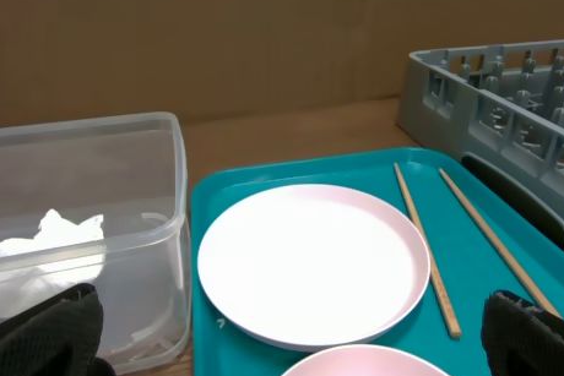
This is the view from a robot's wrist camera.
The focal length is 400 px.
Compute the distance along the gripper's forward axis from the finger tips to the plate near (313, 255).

About 20.4 cm along the axis.

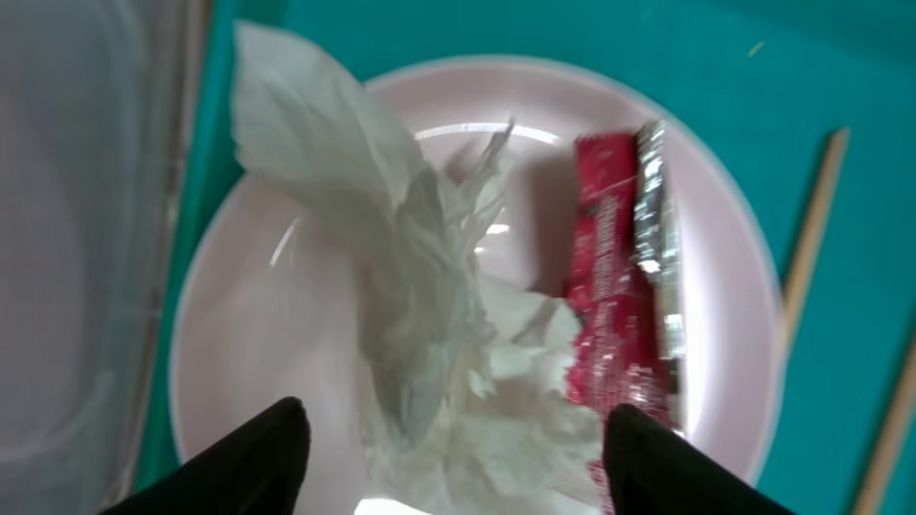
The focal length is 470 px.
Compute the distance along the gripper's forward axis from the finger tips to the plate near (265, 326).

About 4.7 cm along the axis.

